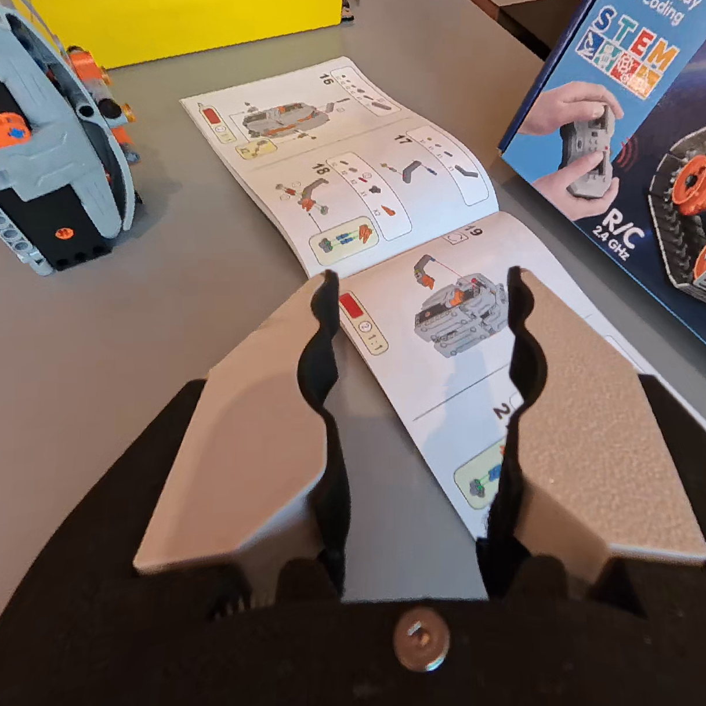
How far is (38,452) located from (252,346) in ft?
0.487

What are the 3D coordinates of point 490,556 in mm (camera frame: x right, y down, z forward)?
(55, 78, 182)

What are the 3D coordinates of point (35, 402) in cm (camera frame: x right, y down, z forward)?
(-12.7, 1.8, 22.0)

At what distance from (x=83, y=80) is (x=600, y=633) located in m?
0.254

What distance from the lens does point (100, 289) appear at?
247 mm

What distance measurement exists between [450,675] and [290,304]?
0.285 ft

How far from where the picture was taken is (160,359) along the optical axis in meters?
0.228

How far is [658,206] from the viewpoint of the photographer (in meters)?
0.199

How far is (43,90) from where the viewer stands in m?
0.185

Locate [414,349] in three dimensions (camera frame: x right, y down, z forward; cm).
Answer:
(3.1, -0.3, 21.9)

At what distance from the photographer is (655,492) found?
0.065 m

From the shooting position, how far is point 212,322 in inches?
9.34

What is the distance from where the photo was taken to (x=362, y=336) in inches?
8.70

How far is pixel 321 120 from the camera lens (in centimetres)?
30.3

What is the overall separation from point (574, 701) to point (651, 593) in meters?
0.018

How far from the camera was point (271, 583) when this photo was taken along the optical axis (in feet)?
0.242
